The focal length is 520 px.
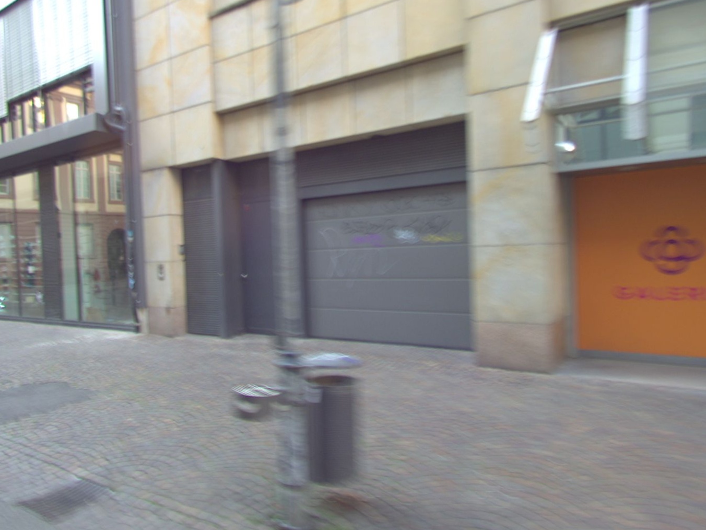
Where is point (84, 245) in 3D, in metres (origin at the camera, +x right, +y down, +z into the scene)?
(-6.01, -0.43, 11.08)

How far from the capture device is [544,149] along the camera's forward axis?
6106 millimetres

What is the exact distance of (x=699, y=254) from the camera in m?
6.38

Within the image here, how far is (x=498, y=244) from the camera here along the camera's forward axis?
6425mm

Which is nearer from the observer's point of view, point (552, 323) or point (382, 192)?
point (552, 323)

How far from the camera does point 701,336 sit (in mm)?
6406

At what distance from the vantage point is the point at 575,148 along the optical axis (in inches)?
248

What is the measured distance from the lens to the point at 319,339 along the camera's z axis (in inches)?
342

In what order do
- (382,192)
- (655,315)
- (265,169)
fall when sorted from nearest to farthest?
1. (655,315)
2. (382,192)
3. (265,169)

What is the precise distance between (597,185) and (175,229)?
684cm

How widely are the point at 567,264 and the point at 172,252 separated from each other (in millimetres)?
6544

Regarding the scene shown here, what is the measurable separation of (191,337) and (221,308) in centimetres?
110

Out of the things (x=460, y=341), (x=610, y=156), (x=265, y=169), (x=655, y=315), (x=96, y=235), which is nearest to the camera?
(x=610, y=156)

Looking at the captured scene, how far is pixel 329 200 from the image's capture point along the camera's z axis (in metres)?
8.46

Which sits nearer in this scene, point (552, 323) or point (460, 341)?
point (552, 323)

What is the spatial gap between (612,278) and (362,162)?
3.66 m

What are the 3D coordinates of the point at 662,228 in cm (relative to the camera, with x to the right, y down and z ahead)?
(358, -42, 653)

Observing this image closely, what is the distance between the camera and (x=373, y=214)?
319 inches

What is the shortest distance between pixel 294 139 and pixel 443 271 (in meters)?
4.99

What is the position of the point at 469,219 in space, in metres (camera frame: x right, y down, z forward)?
(1.58, -0.60, 7.40)

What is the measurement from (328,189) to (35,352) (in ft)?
19.0

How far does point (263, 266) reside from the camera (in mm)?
9103

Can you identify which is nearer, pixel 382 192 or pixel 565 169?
pixel 565 169
